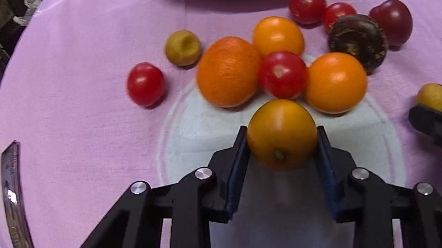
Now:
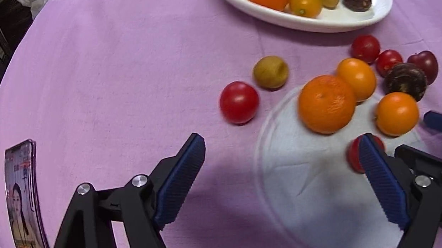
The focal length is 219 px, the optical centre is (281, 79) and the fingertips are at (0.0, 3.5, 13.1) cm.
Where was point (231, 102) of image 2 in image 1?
[134, 85]
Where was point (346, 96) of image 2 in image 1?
[243, 59]
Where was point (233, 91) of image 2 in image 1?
[133, 73]
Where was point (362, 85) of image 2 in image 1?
[279, 46]
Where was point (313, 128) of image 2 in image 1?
[215, 104]
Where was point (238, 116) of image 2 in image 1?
[143, 99]
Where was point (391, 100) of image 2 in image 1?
[325, 63]
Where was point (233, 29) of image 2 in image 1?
[164, 10]
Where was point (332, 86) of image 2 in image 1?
[225, 50]
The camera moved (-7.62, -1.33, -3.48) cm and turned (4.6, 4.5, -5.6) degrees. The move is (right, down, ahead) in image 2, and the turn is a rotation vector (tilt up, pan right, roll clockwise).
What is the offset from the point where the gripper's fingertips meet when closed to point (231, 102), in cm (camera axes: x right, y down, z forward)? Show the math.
Match in image 1: (134, 85)
Lens distortion: too large to triangulate
Depth ≈ 15.0 cm
Right of the camera = (x - centre x) * depth / focal length = (231 - 281) * 15.0 / 219 = -3.4 cm
Down from the camera = (y - centre y) * depth / focal length = (102 - 79) * 15.0 / 219 = 1.6 cm
Offset = (right, down, depth) - fingertips = (-3.4, 1.6, 15.0) - (0.0, 3.5, 13.1) = (-3.4, -1.9, 1.9) cm
Would the fingertips close on that exact spot? no
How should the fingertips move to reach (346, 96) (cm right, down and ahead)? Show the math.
Match in image 1: (243, 59)
Lens distortion: small
With the camera's turn undone = (243, 59) rotated by (-4.6, -4.5, 5.6) degrees = (227, 72)
Shift in x = 227 - 346 = -119 px
Pixels from centre = 227 - 281 = -54 px
Depth = (focal length * move right - pixels from centre * move ahead) / shift = (219 * (-7.62) - (-54) * (-3.48)) / (-119) = (-1668.78 - 187.92) / (-119) = -1856.7 / (-119) = 15.6 cm
Right of the camera ≈ 4.8 cm
Down from the camera ≈ 1.3 cm
Offset = (right, down, depth) - fingertips = (4.8, 1.3, 15.6) - (0.0, 3.5, 13.1) = (4.8, -2.2, 2.5) cm
Would the fingertips close on that exact spot? no
